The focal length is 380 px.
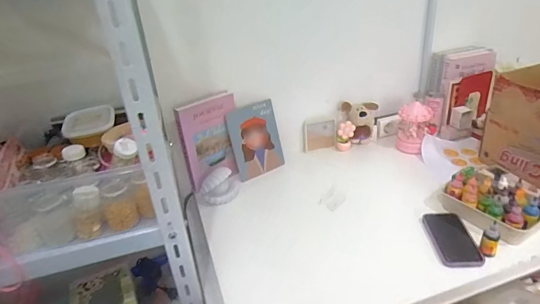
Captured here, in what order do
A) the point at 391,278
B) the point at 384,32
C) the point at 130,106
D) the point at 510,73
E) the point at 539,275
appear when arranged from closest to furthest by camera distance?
1. the point at 130,106
2. the point at 391,278
3. the point at 539,275
4. the point at 510,73
5. the point at 384,32

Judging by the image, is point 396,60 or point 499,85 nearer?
point 499,85

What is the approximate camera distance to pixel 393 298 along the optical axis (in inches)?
28.23

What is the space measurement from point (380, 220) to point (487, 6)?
0.97 metres

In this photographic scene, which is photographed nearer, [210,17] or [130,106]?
[130,106]

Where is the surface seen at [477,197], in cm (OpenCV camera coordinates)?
(44.4, 9.7, 80.3)

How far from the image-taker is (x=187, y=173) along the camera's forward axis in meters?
1.03

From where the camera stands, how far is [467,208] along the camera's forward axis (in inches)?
32.21

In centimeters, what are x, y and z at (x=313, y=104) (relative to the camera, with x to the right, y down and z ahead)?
(13.2, -14.5, 115.0)

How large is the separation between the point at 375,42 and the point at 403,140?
302 mm

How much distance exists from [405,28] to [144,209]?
2.901 feet

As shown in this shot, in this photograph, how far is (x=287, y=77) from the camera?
1125 millimetres

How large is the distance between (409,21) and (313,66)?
30.0 cm

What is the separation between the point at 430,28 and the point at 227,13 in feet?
1.90

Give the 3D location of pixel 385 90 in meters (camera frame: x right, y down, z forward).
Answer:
(0.360, -0.193, 1.176)

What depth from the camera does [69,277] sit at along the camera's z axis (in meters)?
0.82

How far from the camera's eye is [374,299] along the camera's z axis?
2.383ft

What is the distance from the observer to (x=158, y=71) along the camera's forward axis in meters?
0.91

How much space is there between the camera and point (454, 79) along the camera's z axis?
1072 mm

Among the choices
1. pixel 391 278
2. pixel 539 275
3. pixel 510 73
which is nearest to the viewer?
pixel 391 278

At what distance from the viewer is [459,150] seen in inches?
41.84

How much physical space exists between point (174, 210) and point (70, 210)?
163 mm

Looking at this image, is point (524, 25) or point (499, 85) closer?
point (499, 85)
